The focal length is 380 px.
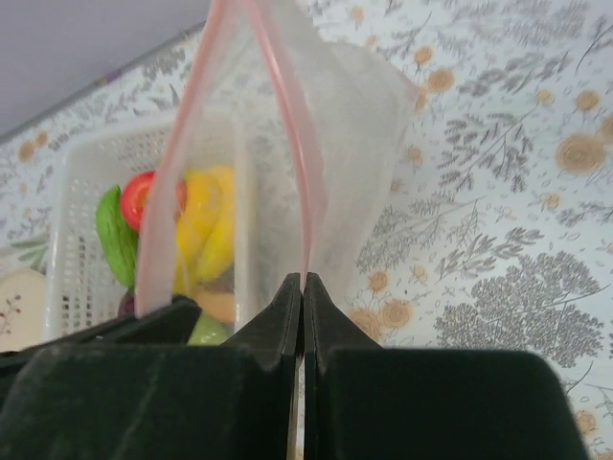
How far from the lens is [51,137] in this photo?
0.637 m

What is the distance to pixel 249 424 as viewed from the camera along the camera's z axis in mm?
41

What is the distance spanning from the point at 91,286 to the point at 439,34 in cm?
51.8

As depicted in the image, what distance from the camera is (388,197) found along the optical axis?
1.383 feet

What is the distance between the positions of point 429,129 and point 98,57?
0.526 m

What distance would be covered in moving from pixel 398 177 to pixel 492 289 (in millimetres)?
152

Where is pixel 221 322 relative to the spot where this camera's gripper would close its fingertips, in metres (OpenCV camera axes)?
(-0.096, 0.082, 0.281)

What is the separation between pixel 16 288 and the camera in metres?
0.590

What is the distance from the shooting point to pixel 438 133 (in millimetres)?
412

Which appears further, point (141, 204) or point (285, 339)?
point (141, 204)

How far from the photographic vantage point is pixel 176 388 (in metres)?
0.032

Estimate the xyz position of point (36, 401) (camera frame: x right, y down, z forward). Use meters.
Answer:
(-0.023, 0.014, 0.031)

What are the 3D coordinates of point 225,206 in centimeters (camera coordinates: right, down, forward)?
(-9.0, -3.1, 41.8)

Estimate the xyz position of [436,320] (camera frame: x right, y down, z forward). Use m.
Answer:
(0.133, 0.089, 0.386)

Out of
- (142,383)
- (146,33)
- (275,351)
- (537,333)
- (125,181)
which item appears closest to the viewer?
(142,383)

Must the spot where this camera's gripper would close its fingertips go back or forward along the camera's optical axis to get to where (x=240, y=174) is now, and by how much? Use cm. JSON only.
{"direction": "forward", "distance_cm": 22.0}

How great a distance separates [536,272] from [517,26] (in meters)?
0.263

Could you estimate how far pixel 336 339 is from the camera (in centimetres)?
8.4

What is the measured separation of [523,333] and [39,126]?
31.14 inches

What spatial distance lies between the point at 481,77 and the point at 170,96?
42.2 centimetres

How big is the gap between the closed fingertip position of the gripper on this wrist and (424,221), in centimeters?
28.7

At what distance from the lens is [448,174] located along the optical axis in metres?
0.402

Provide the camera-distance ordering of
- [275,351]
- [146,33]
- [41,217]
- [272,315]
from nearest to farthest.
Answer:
[275,351]
[272,315]
[146,33]
[41,217]

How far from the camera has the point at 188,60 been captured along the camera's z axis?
21.78 inches

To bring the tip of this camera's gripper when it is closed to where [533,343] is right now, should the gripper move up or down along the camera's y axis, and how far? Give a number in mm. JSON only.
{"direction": "down", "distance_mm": 85}

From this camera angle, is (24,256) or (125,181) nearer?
(125,181)

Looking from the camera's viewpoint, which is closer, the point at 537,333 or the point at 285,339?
the point at 285,339
